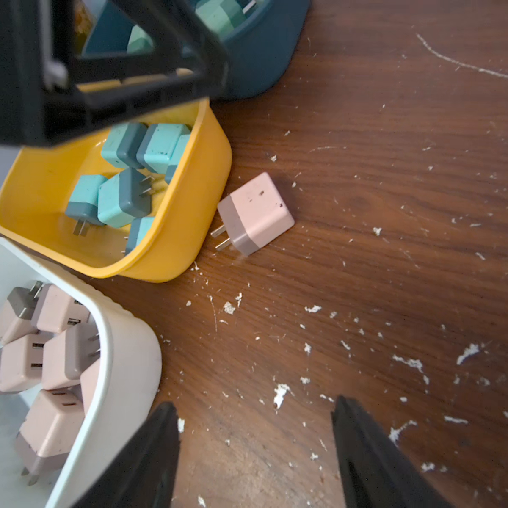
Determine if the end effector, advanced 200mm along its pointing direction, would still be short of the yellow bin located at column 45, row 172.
Yes.
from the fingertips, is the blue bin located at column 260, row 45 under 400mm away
Yes.
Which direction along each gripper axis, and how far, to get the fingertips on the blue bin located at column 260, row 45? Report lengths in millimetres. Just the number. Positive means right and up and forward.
(10, 129, 222)
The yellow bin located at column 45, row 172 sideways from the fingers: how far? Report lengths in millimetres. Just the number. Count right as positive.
-241
